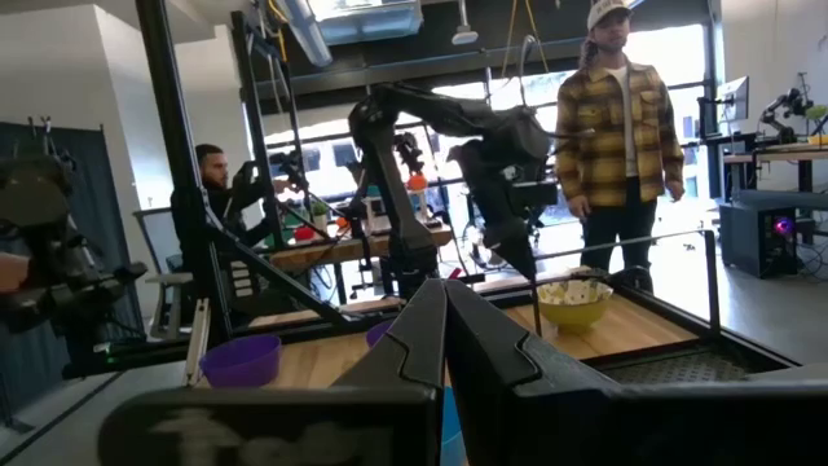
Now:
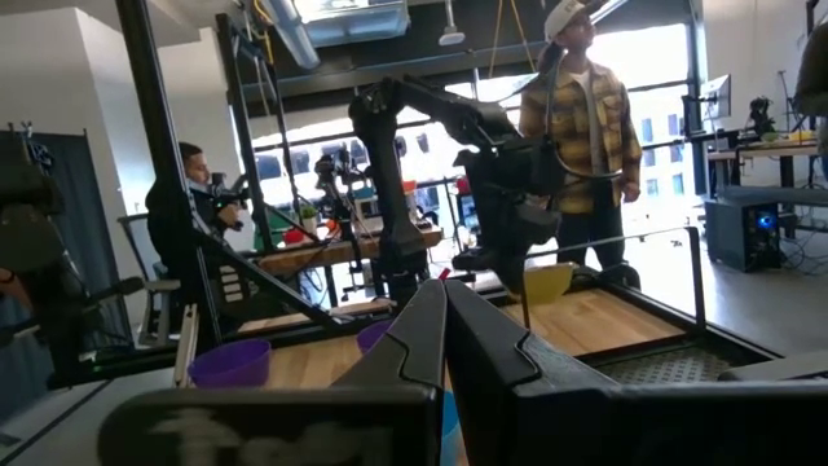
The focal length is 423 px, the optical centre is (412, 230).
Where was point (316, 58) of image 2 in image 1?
[329, 56]
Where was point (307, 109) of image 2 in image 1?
[319, 107]
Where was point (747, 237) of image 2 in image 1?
[762, 242]
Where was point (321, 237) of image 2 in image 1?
[331, 234]
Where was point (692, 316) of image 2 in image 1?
[706, 321]
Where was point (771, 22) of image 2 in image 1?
[793, 23]
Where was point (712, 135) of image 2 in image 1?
[728, 138]
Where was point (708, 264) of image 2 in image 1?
[722, 269]
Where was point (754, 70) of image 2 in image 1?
[774, 71]
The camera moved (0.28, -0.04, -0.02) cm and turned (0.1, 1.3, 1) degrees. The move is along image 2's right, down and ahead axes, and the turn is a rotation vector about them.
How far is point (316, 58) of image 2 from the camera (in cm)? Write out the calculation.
In image 1: (329, 56)
Lens distortion: small
Corrected for the turn = (329, 56) rotated by (-0.1, -1.3, -1) degrees = (316, 58)
Shift in x = 316 - 316 = 0 px, too small to triangulate
Estimated depth ~ 440.3 cm
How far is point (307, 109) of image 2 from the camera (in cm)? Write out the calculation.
In image 1: (319, 107)
Lens distortion: small
Corrected for the turn = (319, 107) rotated by (-0.1, -1.3, -1) degrees = (307, 109)
Shift in x = 307 - 307 = 0 px, too small to triangulate
Estimated depth ~ 446.2 cm
